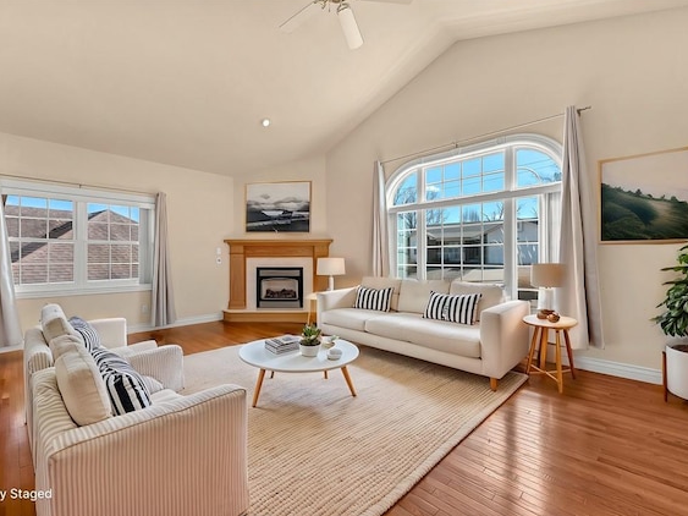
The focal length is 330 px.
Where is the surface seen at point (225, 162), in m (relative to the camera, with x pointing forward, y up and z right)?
(5.43, 1.58, -1.96)

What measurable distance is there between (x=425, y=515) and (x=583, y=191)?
3155 mm

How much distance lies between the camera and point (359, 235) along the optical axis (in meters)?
5.33

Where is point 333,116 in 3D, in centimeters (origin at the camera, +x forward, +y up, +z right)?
(489, 207, -17)

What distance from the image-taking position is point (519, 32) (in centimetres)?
375

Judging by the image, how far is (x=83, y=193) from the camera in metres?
4.42

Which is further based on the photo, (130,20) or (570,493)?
(130,20)

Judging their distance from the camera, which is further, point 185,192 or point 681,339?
point 185,192

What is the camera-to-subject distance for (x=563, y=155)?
335 cm

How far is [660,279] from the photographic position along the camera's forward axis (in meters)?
3.03

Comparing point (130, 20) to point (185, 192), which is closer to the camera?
point (130, 20)

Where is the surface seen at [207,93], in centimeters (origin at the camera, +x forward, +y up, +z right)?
(389, 194, -162)

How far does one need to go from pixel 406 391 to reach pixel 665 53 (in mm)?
3655

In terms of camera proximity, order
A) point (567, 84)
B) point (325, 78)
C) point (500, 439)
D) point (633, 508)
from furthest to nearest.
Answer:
point (325, 78) → point (567, 84) → point (500, 439) → point (633, 508)

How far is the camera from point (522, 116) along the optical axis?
3.74 metres

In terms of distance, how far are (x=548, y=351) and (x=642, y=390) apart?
2.68 feet

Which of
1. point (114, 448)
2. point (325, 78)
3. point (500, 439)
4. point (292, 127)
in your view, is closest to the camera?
point (114, 448)

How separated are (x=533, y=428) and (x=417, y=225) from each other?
302 centimetres

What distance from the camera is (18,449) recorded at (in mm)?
1958

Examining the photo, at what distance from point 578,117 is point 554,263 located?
56.5 inches

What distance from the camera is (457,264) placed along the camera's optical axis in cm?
447

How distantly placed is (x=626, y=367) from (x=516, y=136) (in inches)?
99.1

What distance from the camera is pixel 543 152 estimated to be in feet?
12.1
